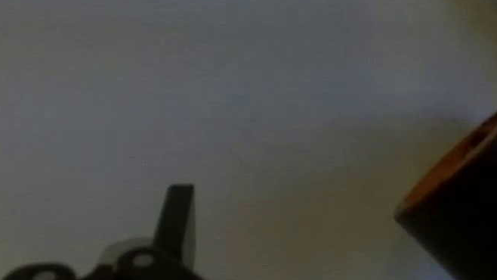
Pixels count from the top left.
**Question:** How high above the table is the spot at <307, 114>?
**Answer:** 0.0 cm.

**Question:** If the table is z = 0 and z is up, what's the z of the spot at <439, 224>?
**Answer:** 4.1 cm.

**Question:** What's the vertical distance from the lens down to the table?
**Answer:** 18.1 cm.

